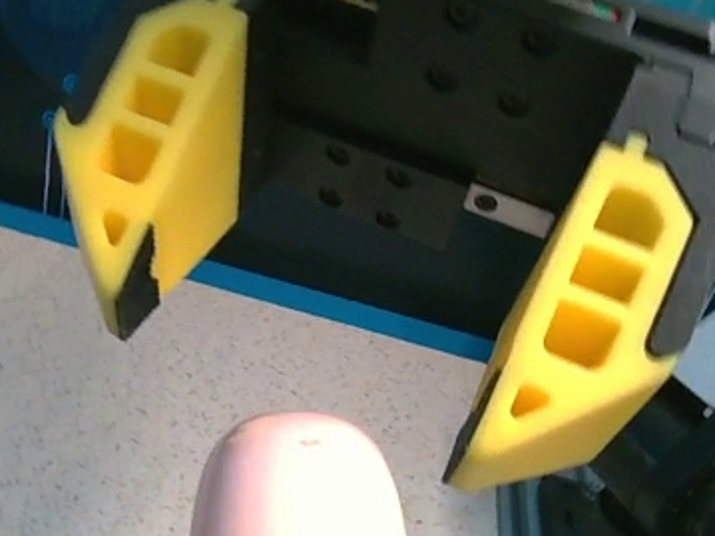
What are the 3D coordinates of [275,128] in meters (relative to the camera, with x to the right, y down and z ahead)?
(-0.021, -0.035, 0.197)

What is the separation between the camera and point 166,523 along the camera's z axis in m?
0.429

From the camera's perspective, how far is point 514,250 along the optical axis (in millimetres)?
723

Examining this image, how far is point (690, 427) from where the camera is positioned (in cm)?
38.3

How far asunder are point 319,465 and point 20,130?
76.1cm

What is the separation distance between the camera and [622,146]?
142mm

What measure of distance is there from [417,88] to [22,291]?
0.525 m

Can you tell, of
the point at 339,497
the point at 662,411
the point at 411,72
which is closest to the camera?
the point at 339,497

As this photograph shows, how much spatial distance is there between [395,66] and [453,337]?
0.590m

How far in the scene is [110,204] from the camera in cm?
13.7

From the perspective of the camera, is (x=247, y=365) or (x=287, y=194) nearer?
(x=247, y=365)

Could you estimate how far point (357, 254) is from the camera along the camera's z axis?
2.441ft

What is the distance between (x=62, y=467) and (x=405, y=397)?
27.3 cm

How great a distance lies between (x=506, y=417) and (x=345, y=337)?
55.3 cm

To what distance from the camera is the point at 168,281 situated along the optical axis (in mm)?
156

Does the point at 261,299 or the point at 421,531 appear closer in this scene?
the point at 421,531

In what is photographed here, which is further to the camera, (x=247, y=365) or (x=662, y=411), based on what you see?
(x=247, y=365)

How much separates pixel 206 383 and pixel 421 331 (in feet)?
0.811

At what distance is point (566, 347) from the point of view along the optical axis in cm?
13.9

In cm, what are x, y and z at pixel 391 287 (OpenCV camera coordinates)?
(3.1, 2.0, 75.3)

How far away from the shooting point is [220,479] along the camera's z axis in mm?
66

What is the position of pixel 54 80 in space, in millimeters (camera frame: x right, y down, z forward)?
(-283, -175, 715)

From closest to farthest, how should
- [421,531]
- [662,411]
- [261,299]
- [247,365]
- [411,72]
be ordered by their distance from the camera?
[411,72] < [662,411] < [421,531] < [247,365] < [261,299]
